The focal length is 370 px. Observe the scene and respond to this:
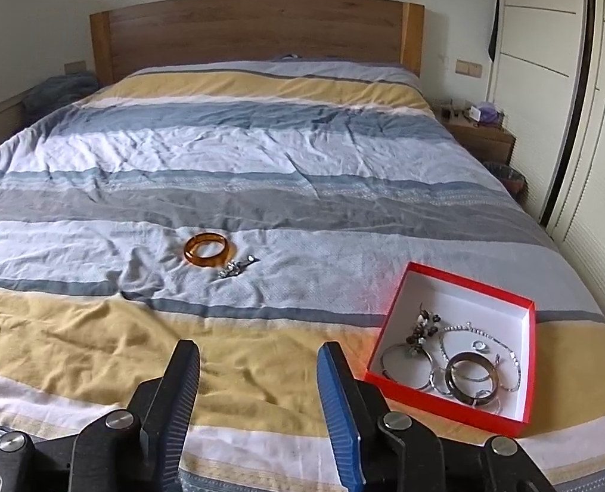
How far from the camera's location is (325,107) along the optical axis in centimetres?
137.5

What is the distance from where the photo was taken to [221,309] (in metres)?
0.48

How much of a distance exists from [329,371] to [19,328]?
0.51 metres

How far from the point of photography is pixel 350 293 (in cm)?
51.7

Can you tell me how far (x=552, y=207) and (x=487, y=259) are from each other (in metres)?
1.23

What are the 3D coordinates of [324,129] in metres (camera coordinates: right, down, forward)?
(0.076, -0.371, 1.138)

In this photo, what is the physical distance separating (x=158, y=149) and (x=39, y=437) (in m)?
0.84

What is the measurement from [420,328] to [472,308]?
11.0 centimetres

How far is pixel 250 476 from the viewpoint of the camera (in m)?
0.29

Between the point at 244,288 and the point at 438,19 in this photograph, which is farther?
the point at 438,19

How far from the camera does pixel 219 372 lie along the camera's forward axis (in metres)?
0.40

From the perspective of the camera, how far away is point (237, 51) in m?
1.77

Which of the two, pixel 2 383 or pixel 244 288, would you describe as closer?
pixel 2 383

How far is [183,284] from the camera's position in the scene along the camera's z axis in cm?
51.8

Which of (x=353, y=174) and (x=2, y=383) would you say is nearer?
(x=2, y=383)

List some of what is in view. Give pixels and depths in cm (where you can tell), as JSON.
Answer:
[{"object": "dark bangle", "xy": [470, 371]}, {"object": "wooden headboard", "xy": [250, 28], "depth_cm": 170.5}, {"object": "amber bangle", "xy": [207, 248]}, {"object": "red box", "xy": [525, 358], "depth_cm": 41.1}]

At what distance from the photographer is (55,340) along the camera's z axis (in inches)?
15.48

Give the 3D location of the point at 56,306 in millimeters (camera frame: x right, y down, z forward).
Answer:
(-360, 88, 449)
